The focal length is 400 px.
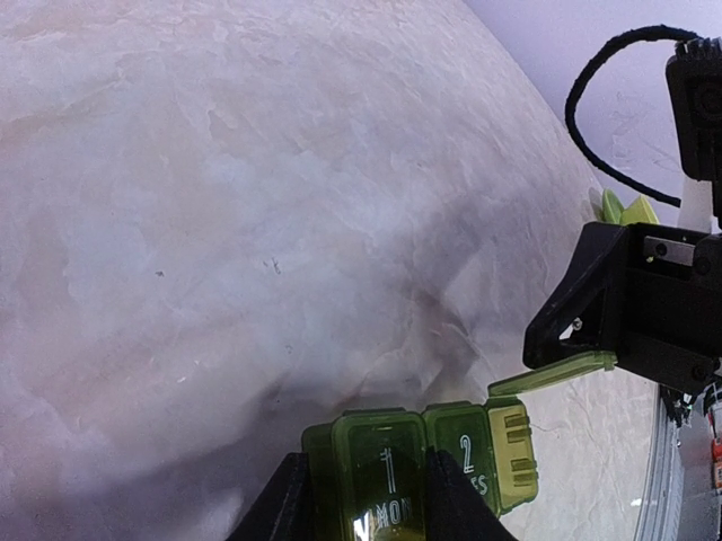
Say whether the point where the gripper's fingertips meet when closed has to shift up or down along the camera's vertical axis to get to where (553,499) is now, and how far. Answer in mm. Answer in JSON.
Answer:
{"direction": "down", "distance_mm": 64}

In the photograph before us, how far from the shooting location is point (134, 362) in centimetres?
8.6

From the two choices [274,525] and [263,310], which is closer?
[274,525]

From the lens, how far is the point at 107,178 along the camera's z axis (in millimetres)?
98

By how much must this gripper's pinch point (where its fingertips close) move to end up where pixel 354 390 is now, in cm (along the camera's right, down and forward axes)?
(-0.4, -1.3, 2.8)

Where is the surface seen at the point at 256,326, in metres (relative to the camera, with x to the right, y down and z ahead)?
(-0.030, 0.016, 0.111)

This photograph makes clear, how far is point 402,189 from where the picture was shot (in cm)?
18.1

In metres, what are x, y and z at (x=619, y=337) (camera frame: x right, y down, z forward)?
(0.119, 0.031, 0.156)

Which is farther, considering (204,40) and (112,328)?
(204,40)

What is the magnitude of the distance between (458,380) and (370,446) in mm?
73

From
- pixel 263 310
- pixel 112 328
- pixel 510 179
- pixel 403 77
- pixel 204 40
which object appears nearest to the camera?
pixel 112 328

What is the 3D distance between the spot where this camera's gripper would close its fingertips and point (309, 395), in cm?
2.8

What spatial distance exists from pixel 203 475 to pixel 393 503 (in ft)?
0.154

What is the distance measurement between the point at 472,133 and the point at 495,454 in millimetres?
221

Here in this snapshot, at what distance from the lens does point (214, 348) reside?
3.96 inches

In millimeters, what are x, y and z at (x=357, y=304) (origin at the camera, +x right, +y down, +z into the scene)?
(-2, 12, 137)

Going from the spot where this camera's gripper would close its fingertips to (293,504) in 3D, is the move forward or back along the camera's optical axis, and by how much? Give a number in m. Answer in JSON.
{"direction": "back", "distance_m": 0.024}

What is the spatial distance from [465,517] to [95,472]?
0.080 metres

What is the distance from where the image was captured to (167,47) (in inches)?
5.13

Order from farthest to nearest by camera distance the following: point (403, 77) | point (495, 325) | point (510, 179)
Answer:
point (510, 179)
point (403, 77)
point (495, 325)

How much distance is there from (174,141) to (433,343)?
12.0 cm

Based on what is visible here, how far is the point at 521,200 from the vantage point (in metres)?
0.270

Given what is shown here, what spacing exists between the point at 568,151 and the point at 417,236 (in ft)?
1.276

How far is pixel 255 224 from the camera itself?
125 mm

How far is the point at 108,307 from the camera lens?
8.7 centimetres

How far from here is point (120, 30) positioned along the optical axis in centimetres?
11.8

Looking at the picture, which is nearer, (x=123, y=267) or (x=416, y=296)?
(x=123, y=267)
